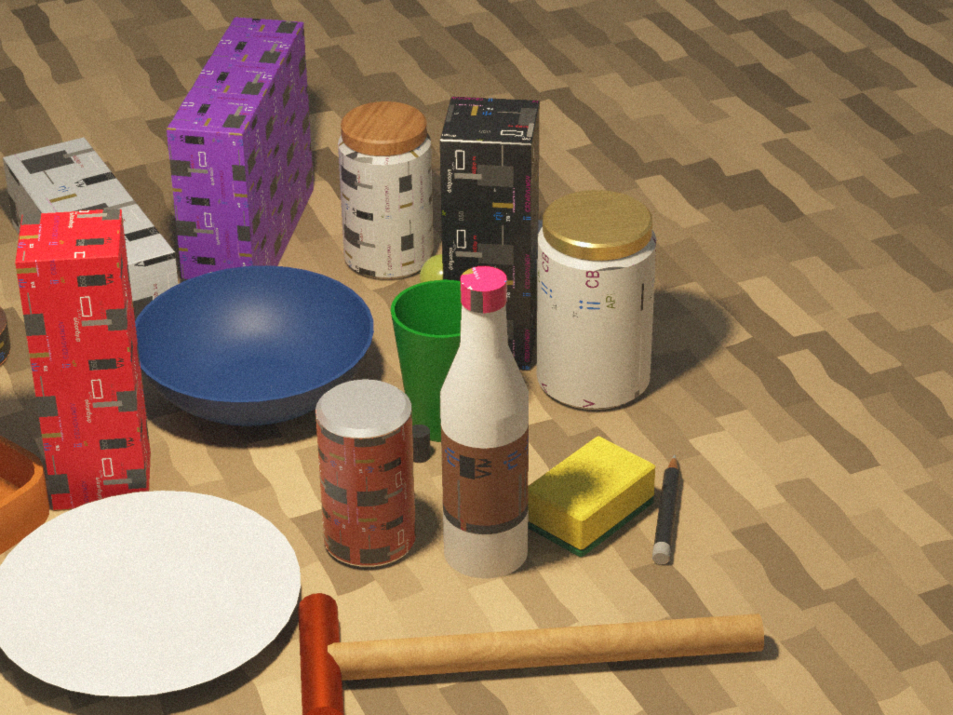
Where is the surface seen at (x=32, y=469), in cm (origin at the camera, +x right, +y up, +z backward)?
(-32.4, -8.2, -157.0)

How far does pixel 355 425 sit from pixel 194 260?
374mm

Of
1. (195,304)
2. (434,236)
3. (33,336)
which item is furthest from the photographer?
(434,236)

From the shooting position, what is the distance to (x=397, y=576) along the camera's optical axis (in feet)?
4.969

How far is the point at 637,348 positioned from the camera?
1.650 meters

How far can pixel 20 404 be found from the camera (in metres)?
1.688

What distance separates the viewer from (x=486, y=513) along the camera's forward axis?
4.851 ft

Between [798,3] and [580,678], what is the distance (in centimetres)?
105.8

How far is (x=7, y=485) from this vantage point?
1599mm

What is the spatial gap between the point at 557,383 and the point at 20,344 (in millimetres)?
444

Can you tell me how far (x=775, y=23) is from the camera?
2.227m

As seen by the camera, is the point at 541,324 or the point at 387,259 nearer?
the point at 541,324

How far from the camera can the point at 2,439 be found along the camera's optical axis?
158.6 cm

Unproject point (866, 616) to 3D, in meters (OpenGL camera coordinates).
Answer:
(0.268, -0.178, -1.476)

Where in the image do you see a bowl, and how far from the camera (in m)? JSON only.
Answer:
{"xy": [253, 343], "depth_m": 1.741}

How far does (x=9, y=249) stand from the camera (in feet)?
6.156

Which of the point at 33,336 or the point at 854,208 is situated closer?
the point at 33,336

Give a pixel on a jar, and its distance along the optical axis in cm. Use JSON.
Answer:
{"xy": [385, 190], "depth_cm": 177.5}

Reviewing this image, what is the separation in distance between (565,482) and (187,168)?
422mm
